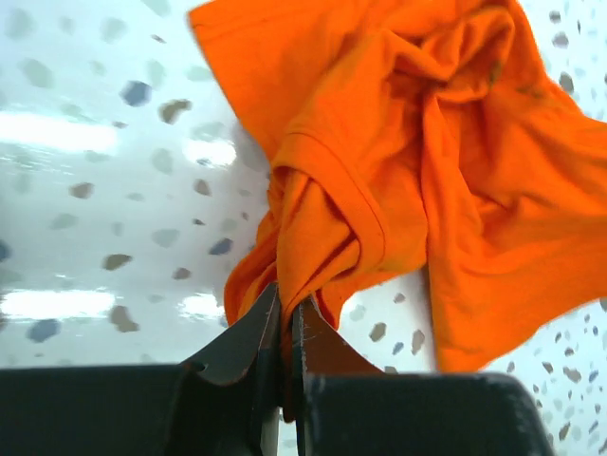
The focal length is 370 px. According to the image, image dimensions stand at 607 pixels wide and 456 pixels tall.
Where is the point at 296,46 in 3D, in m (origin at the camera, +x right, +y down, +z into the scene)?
(-0.009, -0.119, 0.238)

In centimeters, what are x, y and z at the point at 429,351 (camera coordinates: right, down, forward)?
(9.9, 10.0, 30.5)

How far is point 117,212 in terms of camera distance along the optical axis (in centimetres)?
21.5

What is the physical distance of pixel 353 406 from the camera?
32 millimetres

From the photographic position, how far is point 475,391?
0.107 ft

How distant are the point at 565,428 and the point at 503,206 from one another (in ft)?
0.89

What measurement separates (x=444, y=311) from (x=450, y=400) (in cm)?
27.5

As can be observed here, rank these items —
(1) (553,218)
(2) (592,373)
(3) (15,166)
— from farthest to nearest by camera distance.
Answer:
(2) (592,373)
(1) (553,218)
(3) (15,166)

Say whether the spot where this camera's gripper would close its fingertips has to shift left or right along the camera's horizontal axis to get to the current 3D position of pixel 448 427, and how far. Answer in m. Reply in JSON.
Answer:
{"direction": "right", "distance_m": 0.020}

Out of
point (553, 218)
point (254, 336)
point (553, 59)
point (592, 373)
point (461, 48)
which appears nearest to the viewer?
point (254, 336)

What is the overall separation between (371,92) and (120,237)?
6.62 inches

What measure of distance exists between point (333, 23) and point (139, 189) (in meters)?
0.16

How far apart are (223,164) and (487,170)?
0.19m

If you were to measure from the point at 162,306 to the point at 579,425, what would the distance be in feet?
1.43

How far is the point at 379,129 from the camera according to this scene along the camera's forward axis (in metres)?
0.23

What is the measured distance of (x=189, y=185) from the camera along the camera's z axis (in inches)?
8.98

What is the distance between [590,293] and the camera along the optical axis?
0.30 m

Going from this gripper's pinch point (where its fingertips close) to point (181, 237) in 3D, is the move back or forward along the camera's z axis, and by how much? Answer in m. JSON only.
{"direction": "forward", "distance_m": 0.081}

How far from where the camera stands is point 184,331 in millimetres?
234

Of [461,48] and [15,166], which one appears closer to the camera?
[15,166]

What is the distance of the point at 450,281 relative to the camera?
0.28m

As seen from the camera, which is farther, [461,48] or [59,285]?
[461,48]

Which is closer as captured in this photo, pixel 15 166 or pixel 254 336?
pixel 254 336

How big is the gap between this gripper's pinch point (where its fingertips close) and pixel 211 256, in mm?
104

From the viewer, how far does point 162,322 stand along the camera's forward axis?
0.23m

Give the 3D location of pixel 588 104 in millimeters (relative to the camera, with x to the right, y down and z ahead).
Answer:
(265, -120, 347)

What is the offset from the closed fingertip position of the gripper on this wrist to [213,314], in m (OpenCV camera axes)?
(-0.054, 0.030, 0.092)
